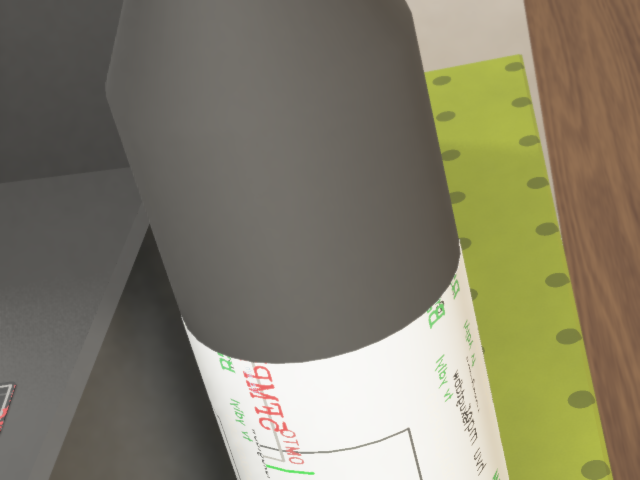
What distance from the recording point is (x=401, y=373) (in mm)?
432

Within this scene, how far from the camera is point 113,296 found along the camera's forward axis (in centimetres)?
44.5

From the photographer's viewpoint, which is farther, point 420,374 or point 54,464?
point 420,374

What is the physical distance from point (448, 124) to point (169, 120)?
45.3 cm

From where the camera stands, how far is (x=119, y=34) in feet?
1.326

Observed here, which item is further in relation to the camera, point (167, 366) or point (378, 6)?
point (167, 366)

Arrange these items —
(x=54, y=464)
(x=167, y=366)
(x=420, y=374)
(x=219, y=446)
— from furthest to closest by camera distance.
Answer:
(x=219, y=446) > (x=167, y=366) > (x=420, y=374) > (x=54, y=464)

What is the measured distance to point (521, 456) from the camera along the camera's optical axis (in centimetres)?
59.7

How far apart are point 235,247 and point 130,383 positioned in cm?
6.7

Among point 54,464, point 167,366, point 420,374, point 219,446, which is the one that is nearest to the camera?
point 54,464

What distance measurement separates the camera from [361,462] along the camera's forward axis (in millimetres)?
443

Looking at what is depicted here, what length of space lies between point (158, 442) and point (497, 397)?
209mm

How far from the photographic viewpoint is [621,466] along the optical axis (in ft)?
5.264

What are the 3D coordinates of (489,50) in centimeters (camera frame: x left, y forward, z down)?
(-11.8, 104.4, -13.2)

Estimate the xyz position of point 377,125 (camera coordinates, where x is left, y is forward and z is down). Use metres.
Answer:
(-0.015, 0.394, -0.030)

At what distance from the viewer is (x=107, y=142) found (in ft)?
2.796

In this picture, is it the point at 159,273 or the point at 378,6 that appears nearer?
the point at 378,6

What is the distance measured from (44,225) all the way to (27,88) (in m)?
0.079

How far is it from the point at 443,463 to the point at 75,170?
461 millimetres

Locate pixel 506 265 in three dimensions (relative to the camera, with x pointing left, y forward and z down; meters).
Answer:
(-0.088, 0.705, 0.012)

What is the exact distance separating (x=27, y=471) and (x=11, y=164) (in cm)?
26.6

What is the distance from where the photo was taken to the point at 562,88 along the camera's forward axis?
2.297 meters

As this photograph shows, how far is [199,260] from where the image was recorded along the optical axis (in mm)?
413
